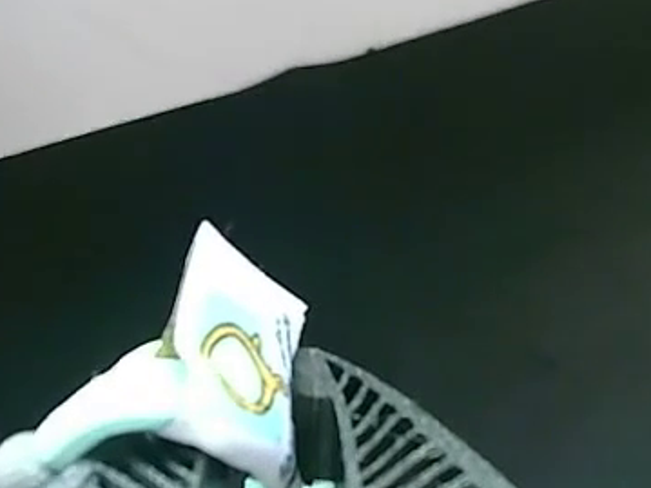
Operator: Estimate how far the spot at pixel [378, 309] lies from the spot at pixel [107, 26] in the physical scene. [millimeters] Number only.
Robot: 211
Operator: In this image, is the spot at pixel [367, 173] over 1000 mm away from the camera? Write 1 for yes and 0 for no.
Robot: 0
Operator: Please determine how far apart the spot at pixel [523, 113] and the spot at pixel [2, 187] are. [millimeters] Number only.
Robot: 294
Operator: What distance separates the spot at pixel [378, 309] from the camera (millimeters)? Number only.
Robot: 390
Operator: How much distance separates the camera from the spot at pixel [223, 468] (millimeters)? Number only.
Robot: 107
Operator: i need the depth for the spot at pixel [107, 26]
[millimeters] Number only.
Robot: 440
